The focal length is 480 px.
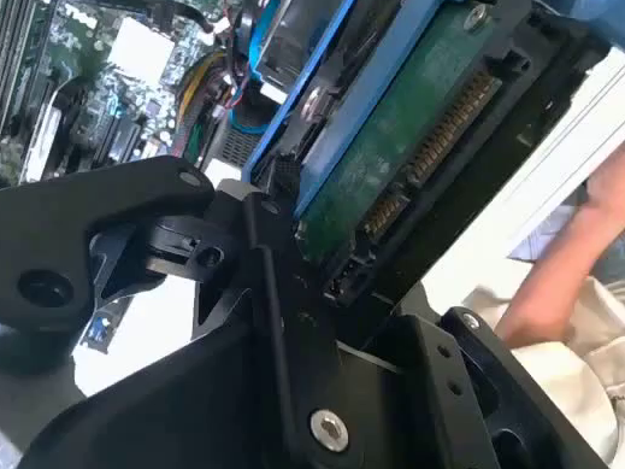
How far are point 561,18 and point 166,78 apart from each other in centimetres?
39.2

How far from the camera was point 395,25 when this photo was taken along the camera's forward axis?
0.385 feet

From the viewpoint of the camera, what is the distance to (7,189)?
0.248 ft

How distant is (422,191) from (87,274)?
0.063 meters

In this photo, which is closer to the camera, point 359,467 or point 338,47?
point 359,467

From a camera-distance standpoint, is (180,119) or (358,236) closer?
(358,236)

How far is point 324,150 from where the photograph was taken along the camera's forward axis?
0.424ft

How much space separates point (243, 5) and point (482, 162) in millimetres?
263

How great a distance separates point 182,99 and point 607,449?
0.658m

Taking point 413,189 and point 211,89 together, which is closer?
point 413,189

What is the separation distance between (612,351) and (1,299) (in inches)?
29.96

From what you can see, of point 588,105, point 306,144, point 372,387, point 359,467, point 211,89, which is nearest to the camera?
point 359,467

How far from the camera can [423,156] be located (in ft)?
0.309

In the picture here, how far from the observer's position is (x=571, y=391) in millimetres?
642

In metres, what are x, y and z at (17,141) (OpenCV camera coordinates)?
(-0.274, -0.086, 0.429)

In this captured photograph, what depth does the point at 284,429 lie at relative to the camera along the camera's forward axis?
6.2cm

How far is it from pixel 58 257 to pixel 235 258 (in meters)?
0.043

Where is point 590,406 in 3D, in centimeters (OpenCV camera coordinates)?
(36.2, 22.4, 63.3)

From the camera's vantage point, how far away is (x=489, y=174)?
91 millimetres

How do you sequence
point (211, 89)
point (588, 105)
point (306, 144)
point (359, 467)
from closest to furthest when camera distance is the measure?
point (359, 467) < point (306, 144) < point (211, 89) < point (588, 105)

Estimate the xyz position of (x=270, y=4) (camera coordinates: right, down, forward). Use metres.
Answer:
(-0.028, -0.153, 0.311)

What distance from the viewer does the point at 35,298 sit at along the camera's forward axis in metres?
0.067

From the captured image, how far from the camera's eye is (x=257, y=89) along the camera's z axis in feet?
1.167
